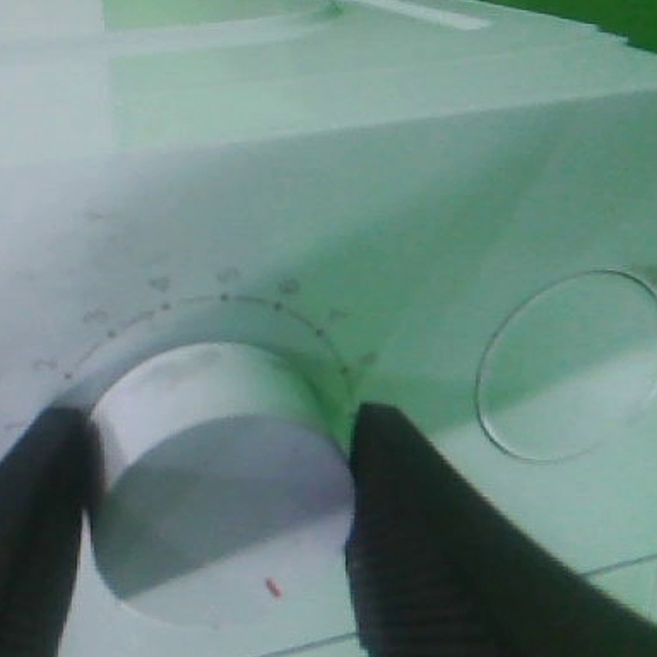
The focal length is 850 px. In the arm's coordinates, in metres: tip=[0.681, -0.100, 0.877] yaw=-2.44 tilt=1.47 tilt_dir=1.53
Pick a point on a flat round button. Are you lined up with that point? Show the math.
Flat round button: pixel (575, 368)
Spot straight below the gripper: (210, 482)
Offset right in the image ~ -0.009 m, after correcting for the viewing angle (in raw pixels, the point is right of the landing spot)
Offset up in the image ~ -0.004 m
Image right, in the arm's axes = (cos(yaw), sin(yaw)) = (cos(-2.44), sin(-2.44)) = (-0.764, -0.645)
Image up, in the arm's axes = (-sin(yaw), cos(yaw)) = (0.645, -0.764)
Move = offset right * image right + offset up * image up = -0.009 * (-0.764, -0.645) + (-0.004) * (0.645, -0.764) = (0.004, 0.009) m
New position = tip + move = (0.681, -0.100) + (0.004, 0.009) = (0.685, -0.091) m
Distance to move = sqrt(0.004**2 + 0.009**2) = 0.010 m
Lined up (within 0.02 m)? 0.010 < 0.02, so yes
